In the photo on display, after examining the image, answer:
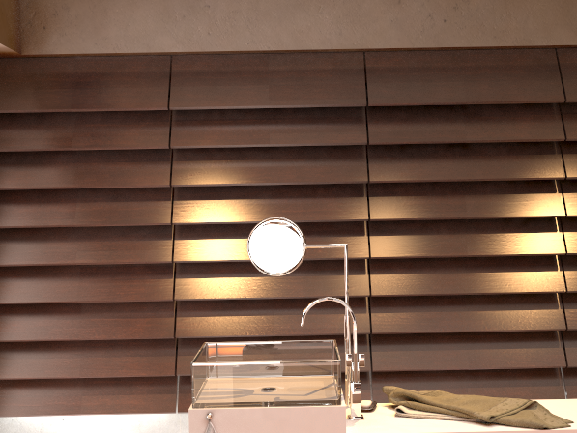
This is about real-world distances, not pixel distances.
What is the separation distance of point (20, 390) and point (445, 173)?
2404mm

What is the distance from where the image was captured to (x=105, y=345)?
4.36 metres

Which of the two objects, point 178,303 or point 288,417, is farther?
point 178,303

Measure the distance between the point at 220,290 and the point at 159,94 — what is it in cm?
102

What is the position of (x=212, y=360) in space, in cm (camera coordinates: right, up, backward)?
(-24, -44, -265)

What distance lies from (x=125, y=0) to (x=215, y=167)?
94 centimetres

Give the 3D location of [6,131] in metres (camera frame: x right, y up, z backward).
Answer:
(-1.40, 0.42, -4.31)

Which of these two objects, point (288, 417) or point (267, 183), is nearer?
point (288, 417)

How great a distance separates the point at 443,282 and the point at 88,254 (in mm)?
1779

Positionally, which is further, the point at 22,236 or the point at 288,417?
the point at 22,236

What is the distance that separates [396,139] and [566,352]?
1.38 meters

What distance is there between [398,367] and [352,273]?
0.53 metres

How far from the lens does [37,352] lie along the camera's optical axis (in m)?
4.35

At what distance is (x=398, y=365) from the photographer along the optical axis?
4.27m

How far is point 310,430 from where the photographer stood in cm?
231

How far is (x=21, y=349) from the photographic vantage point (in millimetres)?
4355

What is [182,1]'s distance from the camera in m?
4.32

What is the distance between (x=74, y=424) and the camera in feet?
14.7

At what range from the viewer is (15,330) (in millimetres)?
4308

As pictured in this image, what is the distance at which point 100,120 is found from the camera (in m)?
4.34

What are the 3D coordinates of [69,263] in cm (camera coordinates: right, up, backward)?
(-109, -23, -427)
